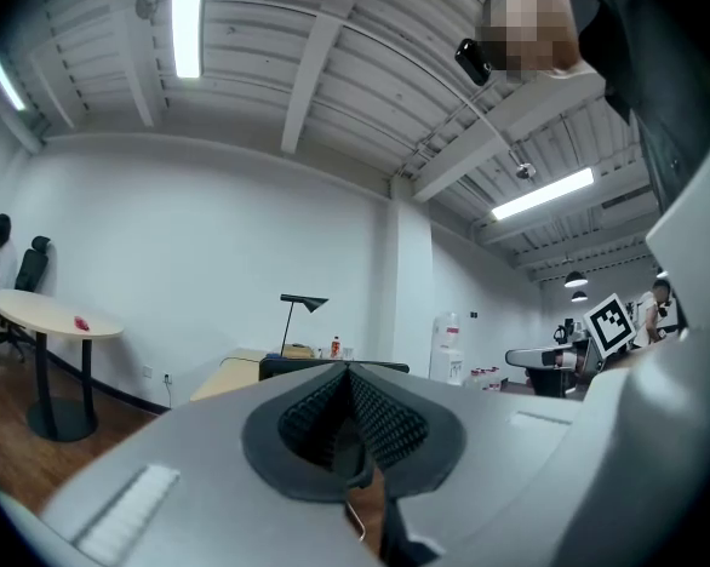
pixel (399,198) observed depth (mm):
2048
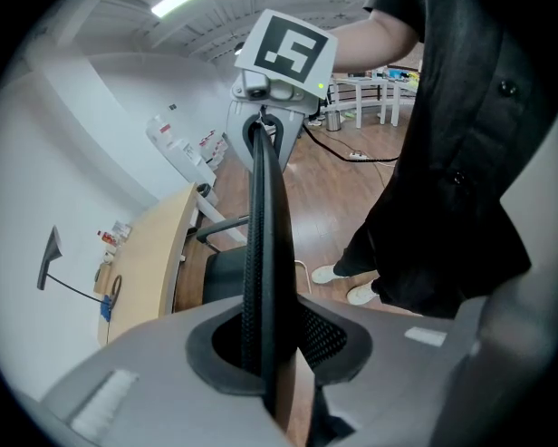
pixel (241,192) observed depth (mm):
1749
